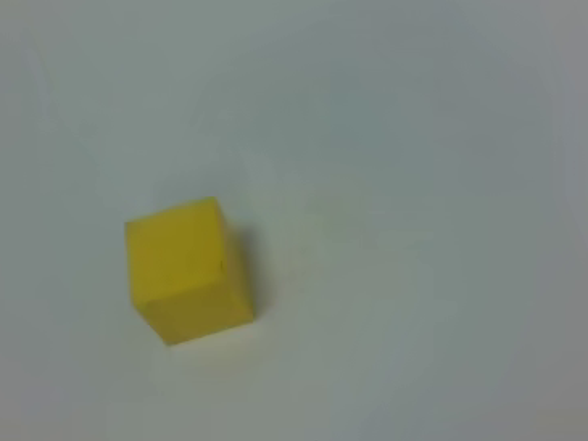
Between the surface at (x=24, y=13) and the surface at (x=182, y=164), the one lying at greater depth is the surface at (x=24, y=13).
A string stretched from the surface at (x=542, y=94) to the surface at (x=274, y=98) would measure 12.9 cm.
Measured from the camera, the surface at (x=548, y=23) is 48.6 cm away.
